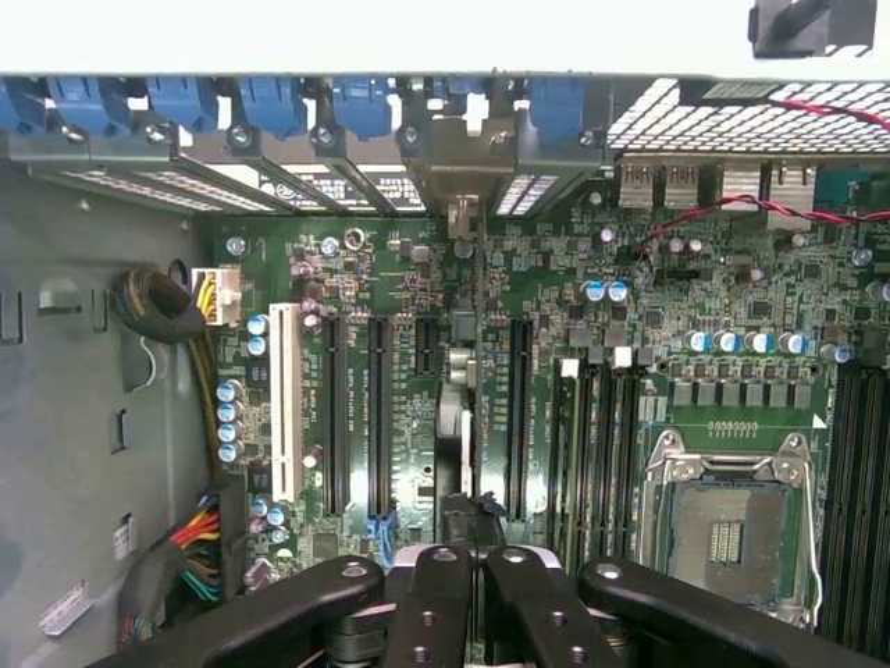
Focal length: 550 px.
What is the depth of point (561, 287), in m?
0.237
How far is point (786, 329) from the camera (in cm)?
23.6
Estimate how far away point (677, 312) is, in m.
0.236
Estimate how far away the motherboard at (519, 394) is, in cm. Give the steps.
Physical size ≈ 27.4 cm
Edge pixels: (218, 368), (833, 422)
Size in pixels = √((833 − 218)² + (422 − 368)²) = 617 px
Distance from the camera = focal length × physical size / size in pixels = 550 × 27.4 / 617 = 24.4 cm
